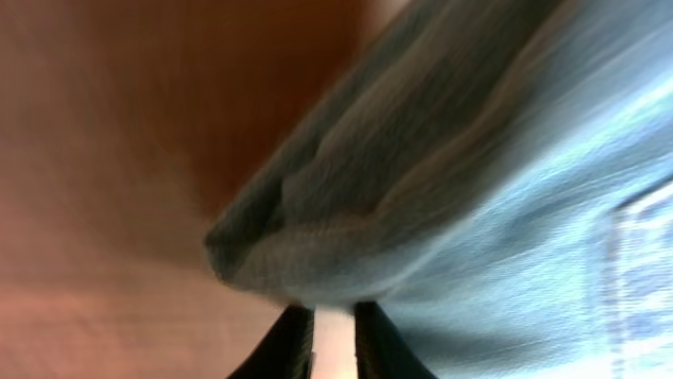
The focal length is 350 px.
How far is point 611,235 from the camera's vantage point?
0.295 feet

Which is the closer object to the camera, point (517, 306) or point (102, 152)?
point (102, 152)

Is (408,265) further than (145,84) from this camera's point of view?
Yes

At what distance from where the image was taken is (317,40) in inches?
2.44

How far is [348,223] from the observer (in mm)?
84

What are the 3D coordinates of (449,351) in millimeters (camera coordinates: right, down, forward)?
(37, 53, 111)

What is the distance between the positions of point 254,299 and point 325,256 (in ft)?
0.08

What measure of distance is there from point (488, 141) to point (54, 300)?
0.12 metres

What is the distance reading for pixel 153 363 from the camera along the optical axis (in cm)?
10.7

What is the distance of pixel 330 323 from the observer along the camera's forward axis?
10.2 centimetres

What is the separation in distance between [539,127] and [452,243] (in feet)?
0.11

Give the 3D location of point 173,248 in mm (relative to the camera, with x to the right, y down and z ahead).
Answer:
(-40, 15, 85)

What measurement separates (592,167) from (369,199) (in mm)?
52

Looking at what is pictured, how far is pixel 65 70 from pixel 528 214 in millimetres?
104

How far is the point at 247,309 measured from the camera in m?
0.10

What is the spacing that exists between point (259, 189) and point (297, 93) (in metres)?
0.02

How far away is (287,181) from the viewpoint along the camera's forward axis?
0.254ft

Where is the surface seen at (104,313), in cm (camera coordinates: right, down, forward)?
(-6.5, 3.5, 9.5)

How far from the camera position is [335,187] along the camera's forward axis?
0.08 m

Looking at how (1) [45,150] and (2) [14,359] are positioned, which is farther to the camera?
(2) [14,359]

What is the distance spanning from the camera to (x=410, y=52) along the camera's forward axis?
0.07 m
